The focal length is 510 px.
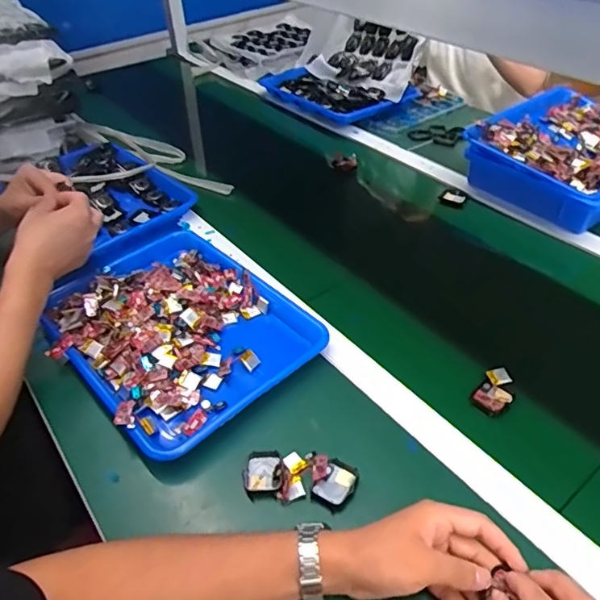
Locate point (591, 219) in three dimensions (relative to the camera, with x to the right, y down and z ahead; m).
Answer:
(0.427, -0.117, 0.748)

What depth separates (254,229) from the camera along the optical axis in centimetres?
93.4

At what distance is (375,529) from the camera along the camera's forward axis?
1.317 ft

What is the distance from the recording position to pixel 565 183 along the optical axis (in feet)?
2.485

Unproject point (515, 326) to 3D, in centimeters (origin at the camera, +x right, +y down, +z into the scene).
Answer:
(52.4, 6.4, 124.3)

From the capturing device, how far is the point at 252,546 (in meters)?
0.397

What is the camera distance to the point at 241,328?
2.138 feet

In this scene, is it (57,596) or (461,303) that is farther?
(461,303)

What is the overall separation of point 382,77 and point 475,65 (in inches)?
11.33

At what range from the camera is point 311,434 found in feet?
1.767

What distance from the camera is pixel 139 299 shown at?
0.635 m

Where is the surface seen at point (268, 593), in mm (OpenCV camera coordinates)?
(-24, 222, 387)

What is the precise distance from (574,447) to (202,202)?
2.110ft

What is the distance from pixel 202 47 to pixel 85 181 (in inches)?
29.76

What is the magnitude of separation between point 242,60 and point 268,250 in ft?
2.106

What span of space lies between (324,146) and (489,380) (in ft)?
3.685

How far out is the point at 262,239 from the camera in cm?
93.8

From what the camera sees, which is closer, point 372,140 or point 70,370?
point 70,370

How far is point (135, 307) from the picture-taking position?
0.628 metres

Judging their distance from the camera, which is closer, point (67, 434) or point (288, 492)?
point (288, 492)

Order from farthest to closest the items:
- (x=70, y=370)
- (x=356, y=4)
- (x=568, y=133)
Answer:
(x=568, y=133) > (x=70, y=370) > (x=356, y=4)

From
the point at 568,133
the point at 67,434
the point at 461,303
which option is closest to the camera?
the point at 67,434

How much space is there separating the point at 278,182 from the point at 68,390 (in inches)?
44.47
